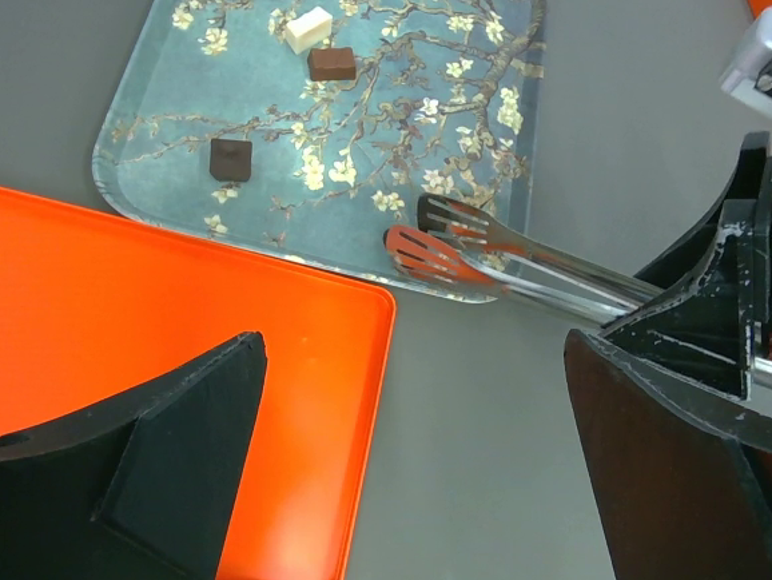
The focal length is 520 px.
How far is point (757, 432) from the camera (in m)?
0.076
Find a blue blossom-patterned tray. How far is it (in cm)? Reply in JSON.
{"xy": [444, 28], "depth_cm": 45.1}
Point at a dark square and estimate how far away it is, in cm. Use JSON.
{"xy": [230, 154], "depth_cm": 35.2}
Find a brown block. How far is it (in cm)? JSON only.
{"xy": [330, 64], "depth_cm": 39.5}
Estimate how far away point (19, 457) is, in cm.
6.0
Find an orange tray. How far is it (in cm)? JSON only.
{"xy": [96, 301], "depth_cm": 32.1}
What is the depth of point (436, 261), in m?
0.344
